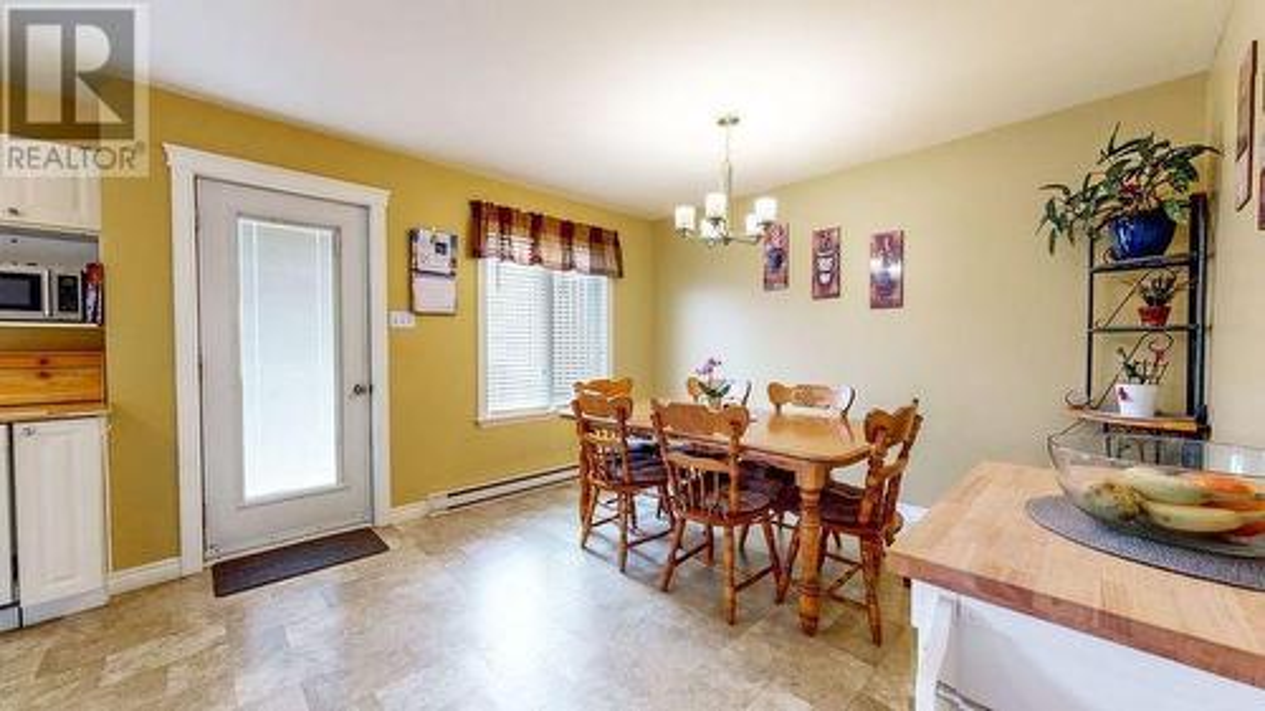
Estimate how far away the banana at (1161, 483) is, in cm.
85.3
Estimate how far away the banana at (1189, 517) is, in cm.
81.4
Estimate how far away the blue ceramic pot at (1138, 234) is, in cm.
240.8
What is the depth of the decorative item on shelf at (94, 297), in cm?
243.4
